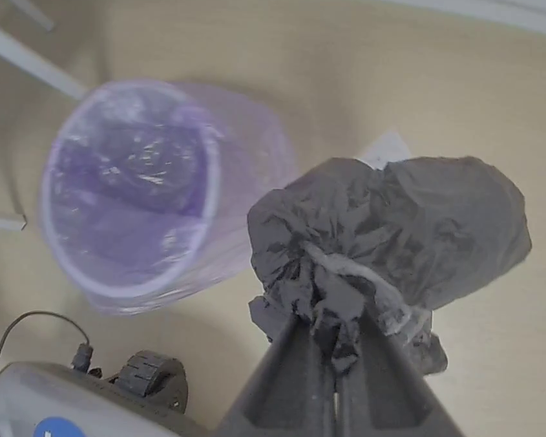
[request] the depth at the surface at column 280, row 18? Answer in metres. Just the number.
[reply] 0.555
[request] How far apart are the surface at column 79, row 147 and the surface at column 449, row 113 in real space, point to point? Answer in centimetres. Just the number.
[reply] 53.6
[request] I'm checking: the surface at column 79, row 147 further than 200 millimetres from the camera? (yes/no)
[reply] yes
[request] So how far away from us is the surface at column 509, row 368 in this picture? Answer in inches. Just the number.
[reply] 17.4
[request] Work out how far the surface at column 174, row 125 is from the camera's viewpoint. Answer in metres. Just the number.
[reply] 0.354
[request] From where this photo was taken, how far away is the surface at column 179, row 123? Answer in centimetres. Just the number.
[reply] 34.5
